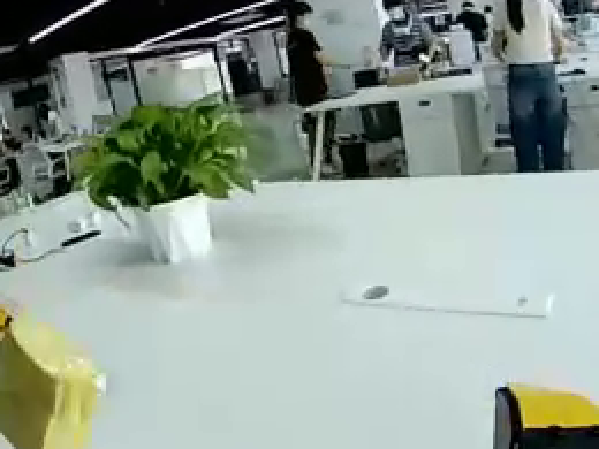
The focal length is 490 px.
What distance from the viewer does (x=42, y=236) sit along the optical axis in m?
1.306

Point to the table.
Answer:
[503, 378]

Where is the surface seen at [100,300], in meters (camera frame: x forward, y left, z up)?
(0.817, 0.354, -0.143)

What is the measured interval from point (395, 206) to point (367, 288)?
0.384 m

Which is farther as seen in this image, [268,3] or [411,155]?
[268,3]

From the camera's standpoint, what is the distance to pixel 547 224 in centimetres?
79.3

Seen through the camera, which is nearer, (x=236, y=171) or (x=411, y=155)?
(x=236, y=171)

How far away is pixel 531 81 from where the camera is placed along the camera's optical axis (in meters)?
2.454

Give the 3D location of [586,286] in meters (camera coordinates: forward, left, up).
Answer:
(0.571, -0.392, -0.089)

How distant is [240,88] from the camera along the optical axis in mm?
5657

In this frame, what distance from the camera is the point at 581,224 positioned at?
751 mm

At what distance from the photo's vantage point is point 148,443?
1.450 ft

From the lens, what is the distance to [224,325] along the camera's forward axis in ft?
2.214

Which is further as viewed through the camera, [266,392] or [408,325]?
[408,325]

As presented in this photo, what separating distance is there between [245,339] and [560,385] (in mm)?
396

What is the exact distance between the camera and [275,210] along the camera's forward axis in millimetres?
1205

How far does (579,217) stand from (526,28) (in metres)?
2.091

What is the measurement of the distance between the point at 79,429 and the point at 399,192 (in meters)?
0.989

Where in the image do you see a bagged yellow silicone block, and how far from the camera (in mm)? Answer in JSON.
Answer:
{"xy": [42, 397], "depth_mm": 246}
